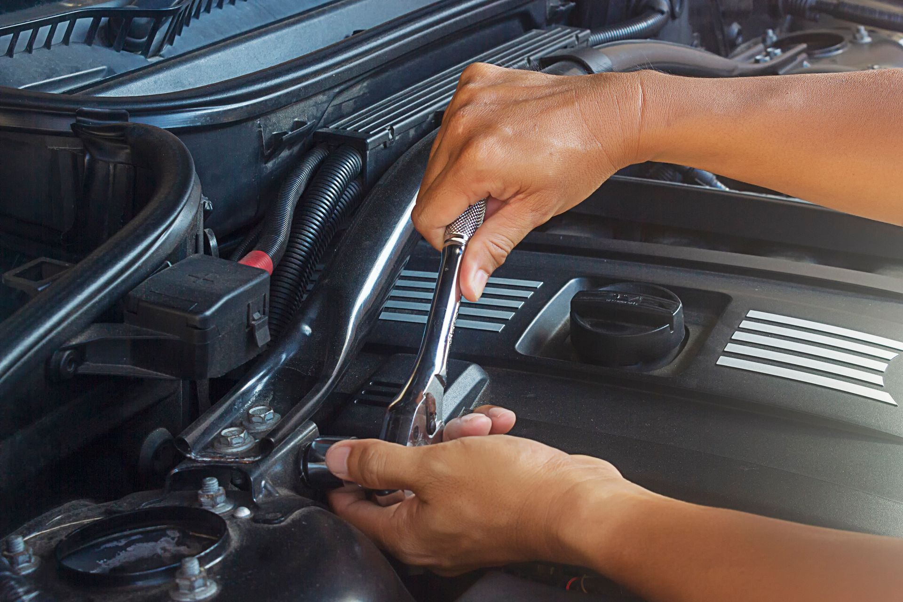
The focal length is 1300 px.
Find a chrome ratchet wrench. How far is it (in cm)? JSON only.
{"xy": [428, 361], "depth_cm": 72.5}
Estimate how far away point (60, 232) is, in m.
0.77
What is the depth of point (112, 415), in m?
0.68
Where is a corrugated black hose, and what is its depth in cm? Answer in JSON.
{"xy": [311, 233], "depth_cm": 86.3}
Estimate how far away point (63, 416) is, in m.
0.65
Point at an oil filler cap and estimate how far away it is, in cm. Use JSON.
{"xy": [627, 325], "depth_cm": 80.8}
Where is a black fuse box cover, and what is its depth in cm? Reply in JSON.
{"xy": [202, 316], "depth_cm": 64.1}
